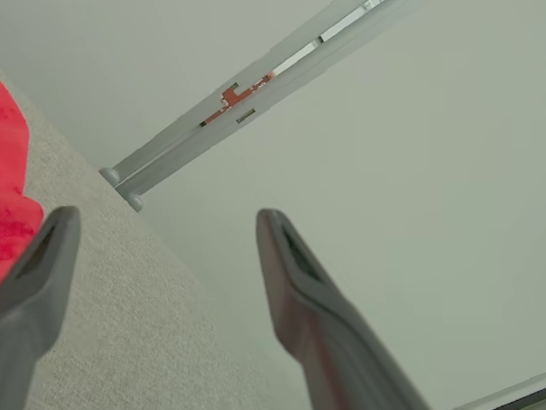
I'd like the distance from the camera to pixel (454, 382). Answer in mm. About 1198mm.
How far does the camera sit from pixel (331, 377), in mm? About 76mm.
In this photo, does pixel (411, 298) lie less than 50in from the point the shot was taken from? Yes.
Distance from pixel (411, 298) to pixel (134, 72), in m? About 0.732m.
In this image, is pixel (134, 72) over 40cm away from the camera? Yes.
